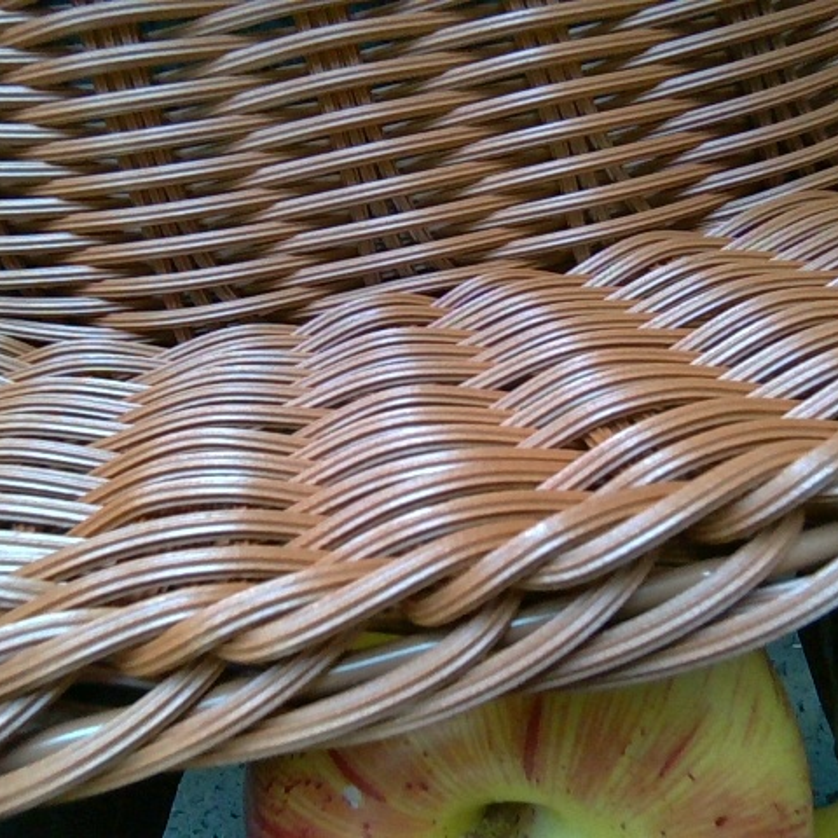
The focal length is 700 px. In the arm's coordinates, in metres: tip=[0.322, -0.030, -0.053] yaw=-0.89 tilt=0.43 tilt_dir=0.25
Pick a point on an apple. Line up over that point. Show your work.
Apple: pixel (692, 755)
Where the gripper would land: (502, 574)
Error right in the picture ≈ 0.012 m
Error up in the picture ≈ -0.009 m
Picture right, in the arm's axes = (cos(yaw), sin(yaw)) = (cos(-0.89), sin(-0.89)) = (0.629, -0.777)
Picture up, in the arm's axes = (-sin(yaw), cos(yaw)) = (0.777, 0.629)
Move = error right × picture right + error up × picture up = 0.012 × (0.629, -0.777) + (-0.009) × (0.777, 0.629) = (0.001, -0.015) m
Goal = tip + move = (0.322, -0.030) + (0.001, -0.015) = (0.323, -0.045) m
Distance to move = √(0.001² + (-0.015)²) = 0.015 m
Lined up before the move (within 0.02 m)? 0.015 < 0.02, so yes
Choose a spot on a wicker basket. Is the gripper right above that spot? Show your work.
Wicker basket: pixel (168, 170)
Where the gripper would land: (502, 574)
Error right in the picture ≈ -0.048 m
Error up in the picture ≈ 0.058 m
Picture right, in the arm's axes = (cos(yaw), sin(yaw)) = (cos(-0.89), sin(-0.89)) = (0.629, -0.777)
Picture up, in the arm's axes = (-sin(yaw), cos(yaw)) = (0.777, 0.629)
Move = error right × picture right + error up × picture up = -0.048 × (0.629, -0.777) + 0.058 × (0.777, 0.629) = (0.015, 0.074) m
Goal = tip + move = (0.322, -0.030) + (0.015, 0.074) = (0.337, 0.044) m
Distance to move = √(0.015² + 0.074²) = 0.076 m
Lined up (within 0.02 m)? 0.076 ≥ 0.02, so no
